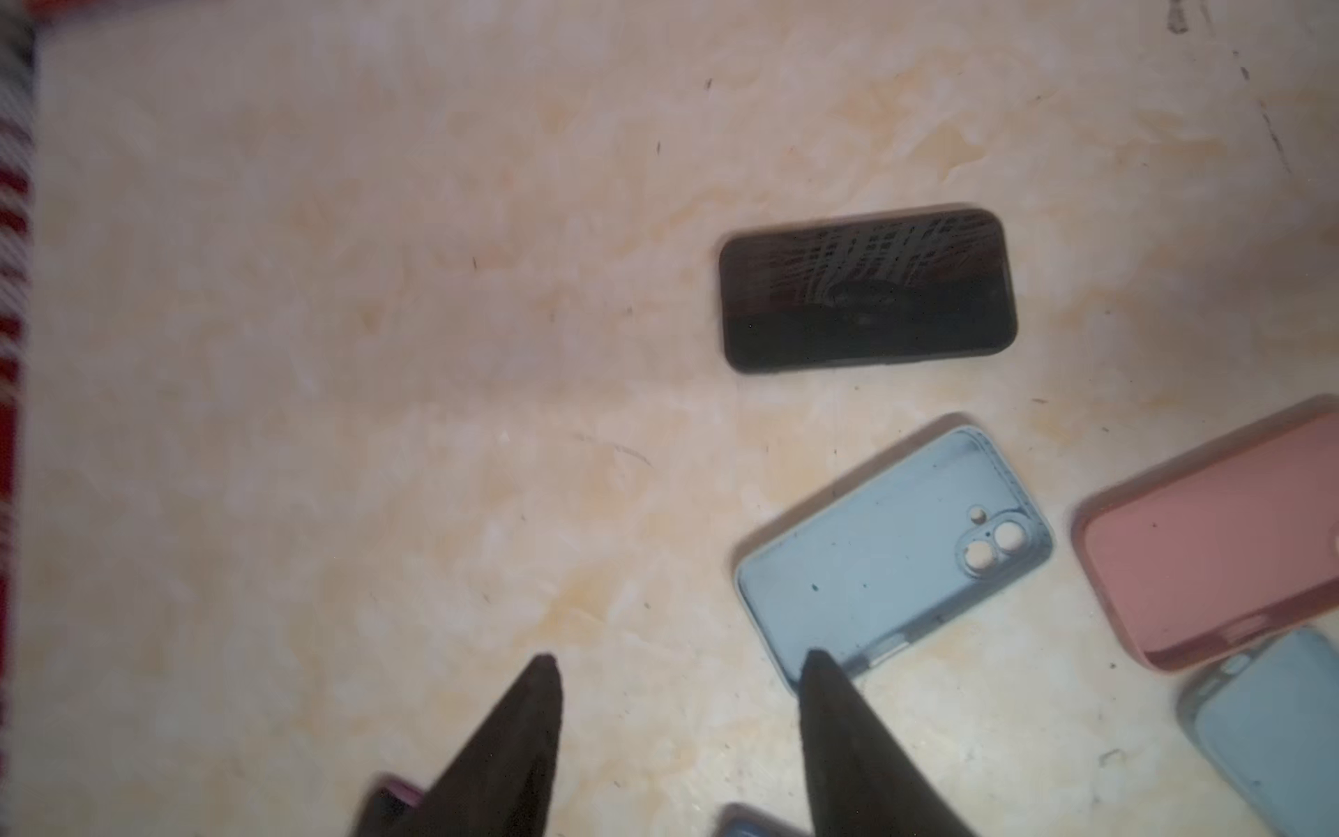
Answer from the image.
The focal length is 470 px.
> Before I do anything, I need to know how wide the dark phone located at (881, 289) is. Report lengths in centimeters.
7
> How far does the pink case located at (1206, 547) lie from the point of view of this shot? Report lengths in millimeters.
228
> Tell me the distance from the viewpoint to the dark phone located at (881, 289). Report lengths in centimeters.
25
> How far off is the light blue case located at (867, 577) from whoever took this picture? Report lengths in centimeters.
24
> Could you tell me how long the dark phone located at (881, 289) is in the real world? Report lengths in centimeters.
15
